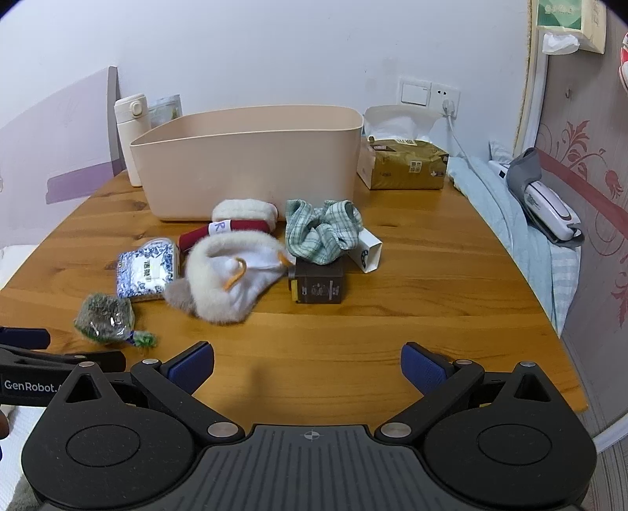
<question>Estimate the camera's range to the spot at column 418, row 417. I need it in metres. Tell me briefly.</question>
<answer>The camera sees the spot at column 418, row 417 at a depth of 0.062 m.</answer>
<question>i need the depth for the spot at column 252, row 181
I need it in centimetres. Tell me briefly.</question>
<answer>In this image, the depth of the spot at column 252, row 181 is roughly 30.3 cm.</answer>
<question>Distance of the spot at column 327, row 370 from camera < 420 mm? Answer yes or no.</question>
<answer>yes</answer>
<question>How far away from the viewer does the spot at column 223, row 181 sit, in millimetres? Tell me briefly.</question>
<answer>Looking through the camera, the spot at column 223, row 181 is about 303 mm away.</answer>
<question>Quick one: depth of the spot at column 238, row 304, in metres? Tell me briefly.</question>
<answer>The range from the camera to the spot at column 238, row 304 is 0.226 m.</answer>
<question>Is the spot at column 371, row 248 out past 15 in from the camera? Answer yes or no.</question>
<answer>no</answer>
